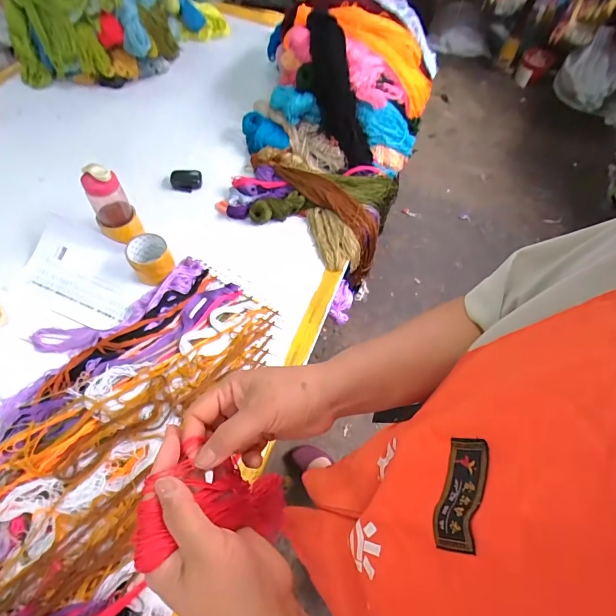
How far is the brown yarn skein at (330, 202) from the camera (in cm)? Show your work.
Opposite edges: (262, 150), (368, 276)
Actual size ≈ 42.5 cm
Size in pixels = √((368 - 262)² + (276 - 150)²) = 165 px
Focal length ≈ 380 px
Depth = focal length · actual size / size in pixels = 380 · 42.5 / 165 = 97.9 cm
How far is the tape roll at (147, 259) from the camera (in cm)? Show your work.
Opposite edges: (136, 236), (164, 279)
Actual size ≈ 11.0 cm
Size in pixels = √((164 - 136)² + (279 - 236)²) = 51 px
Depth = focal length · actual size / size in pixels = 380 · 11.0 / 51 = 82.0 cm
